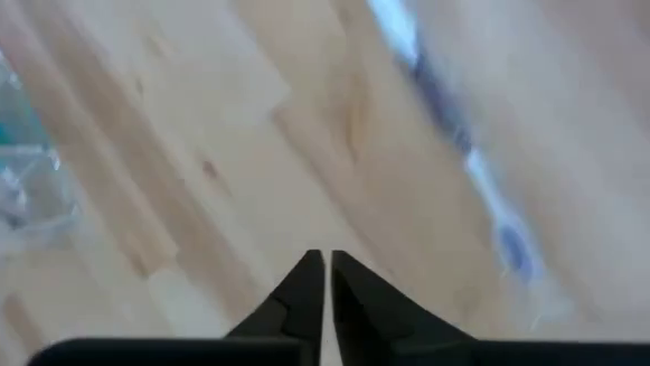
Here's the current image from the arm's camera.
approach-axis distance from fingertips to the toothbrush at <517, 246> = 0.059 m
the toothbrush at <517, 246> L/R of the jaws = right
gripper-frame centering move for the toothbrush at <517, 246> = right 0.097 m / down 0.025 m
